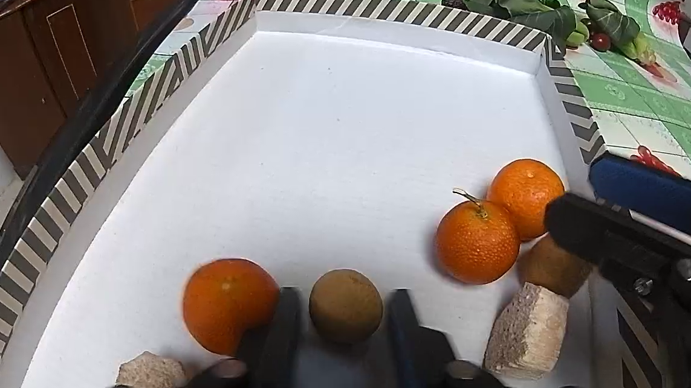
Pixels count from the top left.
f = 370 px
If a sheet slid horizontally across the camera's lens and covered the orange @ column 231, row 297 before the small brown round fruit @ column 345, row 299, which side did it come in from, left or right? Left
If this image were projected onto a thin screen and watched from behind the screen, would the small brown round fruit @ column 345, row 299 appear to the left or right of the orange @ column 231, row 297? Left
